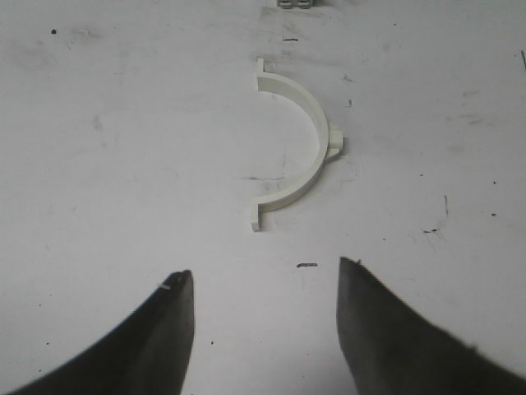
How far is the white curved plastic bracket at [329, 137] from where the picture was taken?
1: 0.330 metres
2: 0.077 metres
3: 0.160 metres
1
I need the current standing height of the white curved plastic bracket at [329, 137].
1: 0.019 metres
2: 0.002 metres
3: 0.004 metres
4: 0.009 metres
1
